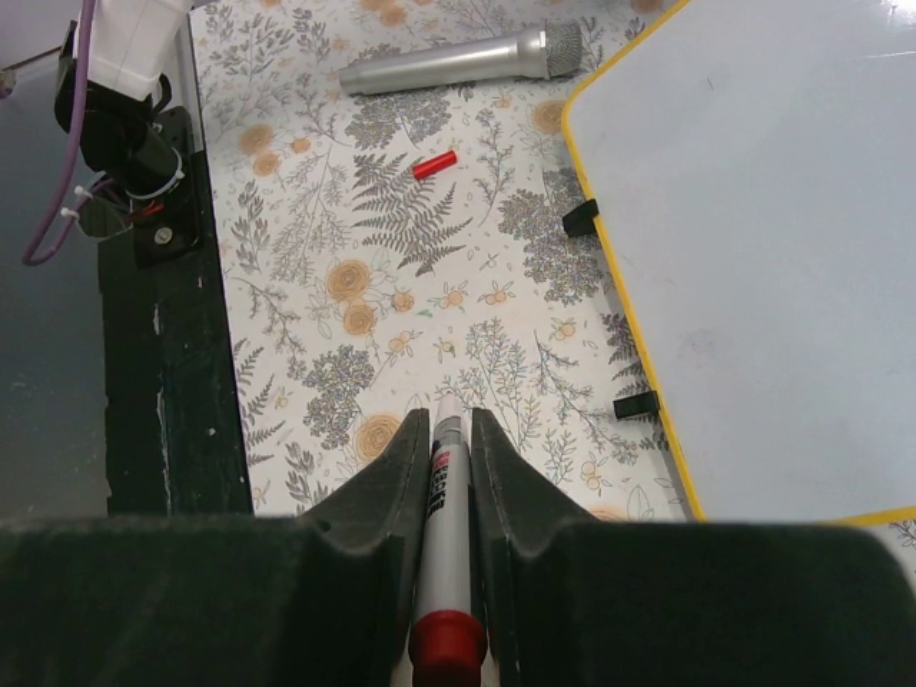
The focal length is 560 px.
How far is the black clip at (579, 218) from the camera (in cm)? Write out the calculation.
Real size ≈ 2.7 cm
Endpoints: (562, 222), (597, 215)
Size in pixels = √((597 − 562)² + (222 − 215)²) = 36 px
Depth = focal length × real size / size in pixels = 560 × 2.7 / 36 = 42.0 cm
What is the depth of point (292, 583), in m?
0.04
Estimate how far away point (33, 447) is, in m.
0.49
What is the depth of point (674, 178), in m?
0.38
